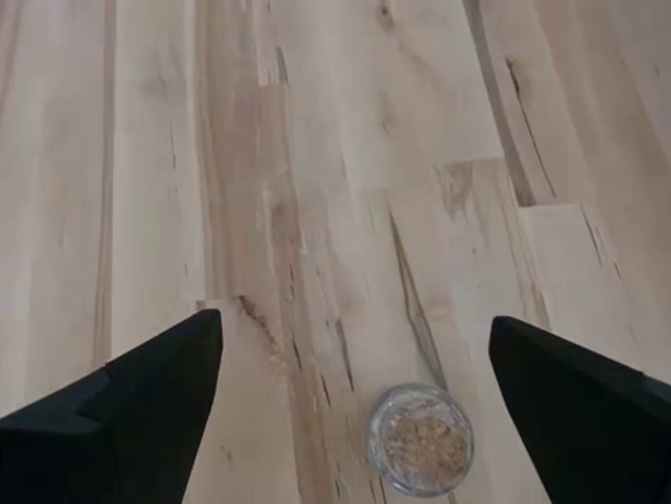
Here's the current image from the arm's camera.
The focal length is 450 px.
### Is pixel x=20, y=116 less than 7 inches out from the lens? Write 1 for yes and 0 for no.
0

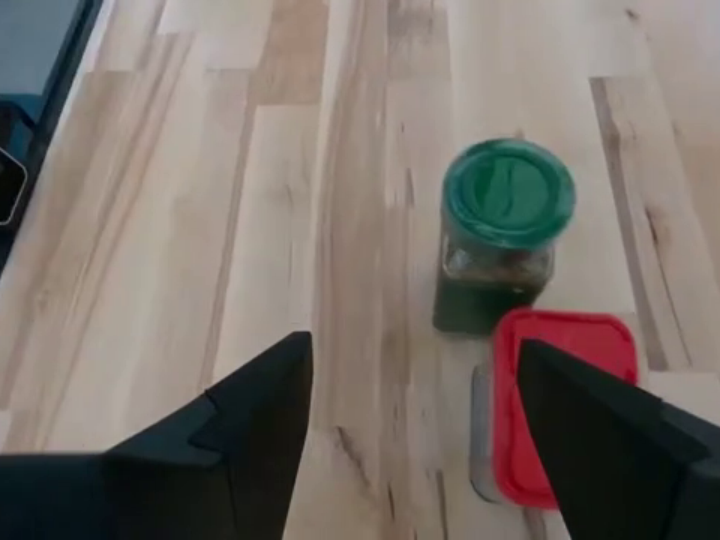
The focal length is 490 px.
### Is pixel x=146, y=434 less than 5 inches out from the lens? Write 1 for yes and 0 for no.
1

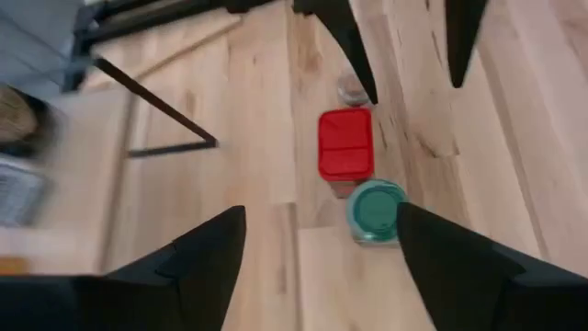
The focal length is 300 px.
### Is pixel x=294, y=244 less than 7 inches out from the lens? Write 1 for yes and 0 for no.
0

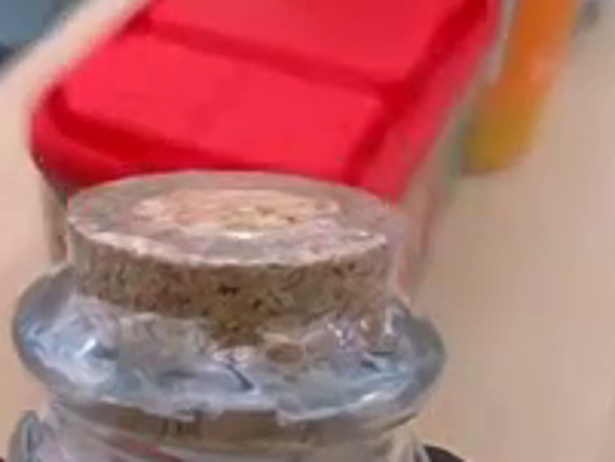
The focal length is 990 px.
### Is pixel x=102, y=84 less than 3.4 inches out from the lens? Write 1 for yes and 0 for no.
0

